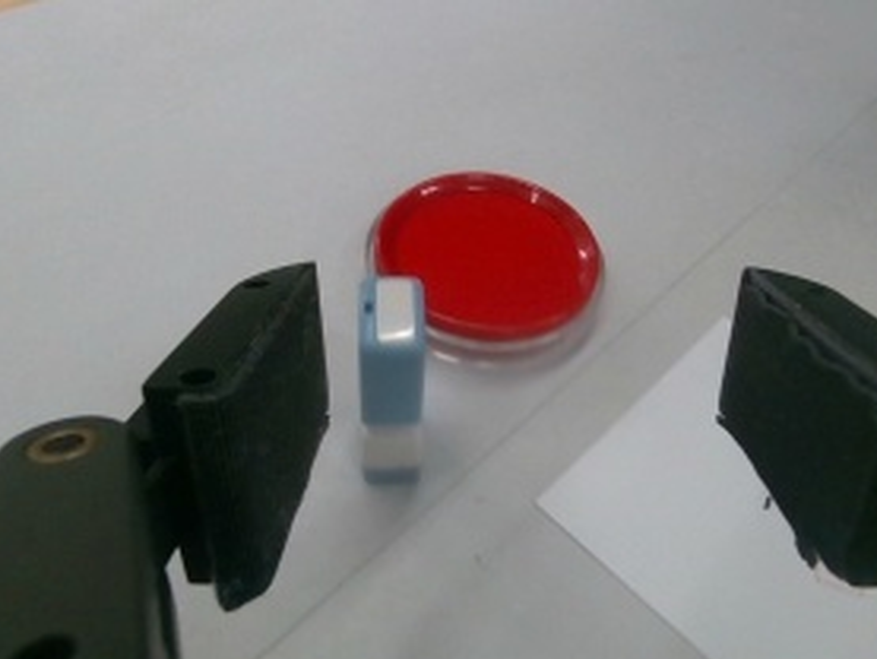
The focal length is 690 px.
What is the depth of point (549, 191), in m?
0.272
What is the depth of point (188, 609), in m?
0.164
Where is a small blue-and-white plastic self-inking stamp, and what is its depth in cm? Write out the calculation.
Pixel: (391, 293)
Opposite edges: (362, 378), (422, 378)
Size in the image = 422 - 362 = 60 px
True size ~ 1.4 cm
Distance = focal length * true size / size in the image = 690 * 1.4 / 60 = 16.1 cm
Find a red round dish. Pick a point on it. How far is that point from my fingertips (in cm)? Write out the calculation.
Where the fingertips would meet: at (511, 350), depth ~ 10.8 cm
Red round dish: at (479, 232), depth ~ 23.5 cm
Ahead = object depth - fingertip depth = 23.5 - 10.8 = 12.7 cm
Right of the fingertips ~ -0.5 cm
Down from the fingertips ~ -4.6 cm
Straight-line distance = sqrt(ahead**2 + right**2 + down**2) = sqrt(12.7**2 + (-0.5)**2 + (-4.6)**2) = 13.5 cm
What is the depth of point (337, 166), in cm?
26.6
